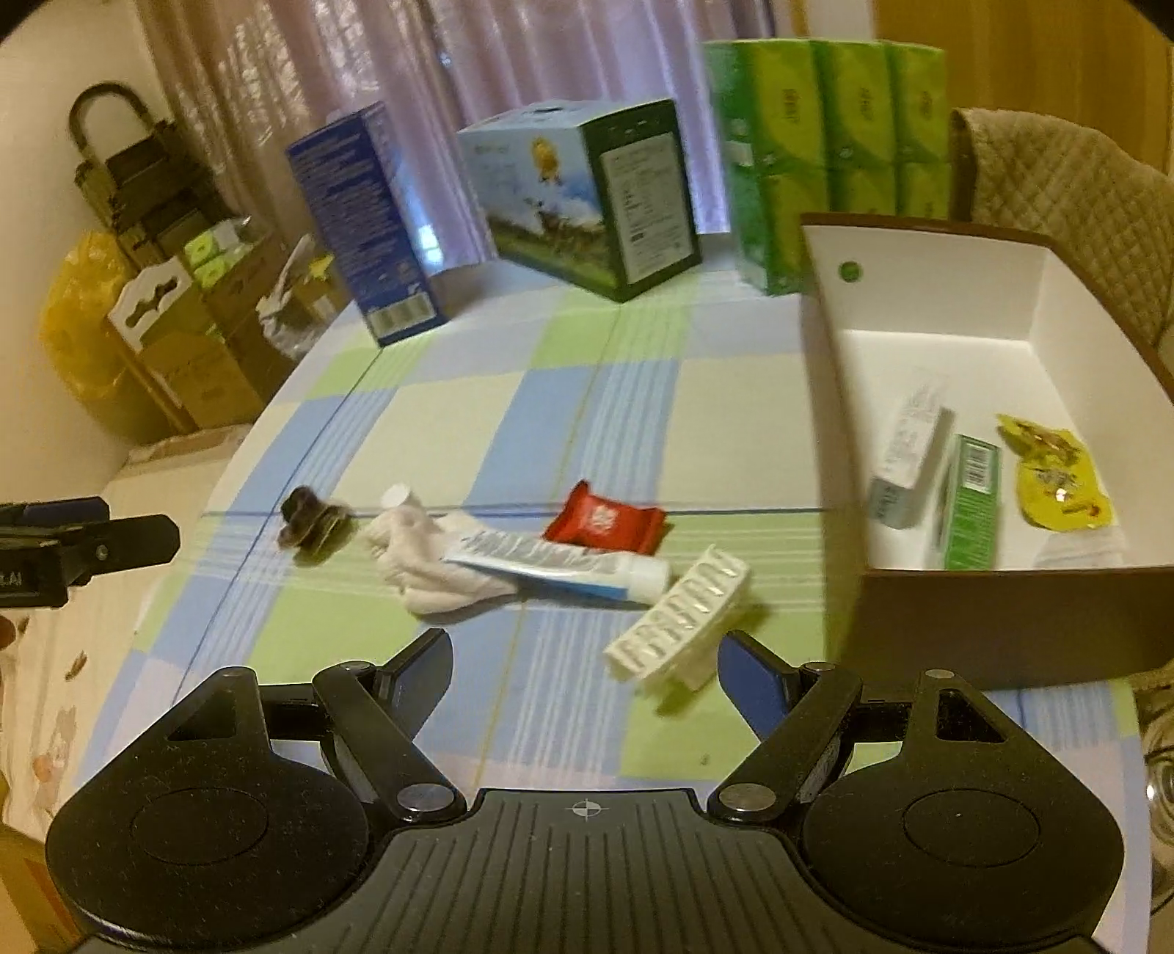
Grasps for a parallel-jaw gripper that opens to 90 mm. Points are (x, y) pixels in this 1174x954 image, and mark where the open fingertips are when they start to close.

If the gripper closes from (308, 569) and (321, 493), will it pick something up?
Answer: Yes

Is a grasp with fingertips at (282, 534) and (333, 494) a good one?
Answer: Yes

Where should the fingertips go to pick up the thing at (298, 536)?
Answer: [[279, 564], [346, 500]]

